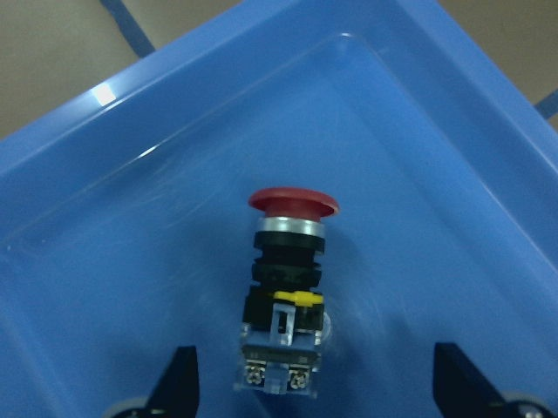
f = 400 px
Relative to the jaws and in their own frame, the red cap is 0.3 in left, 2.4 in up and 0.2 in forward.
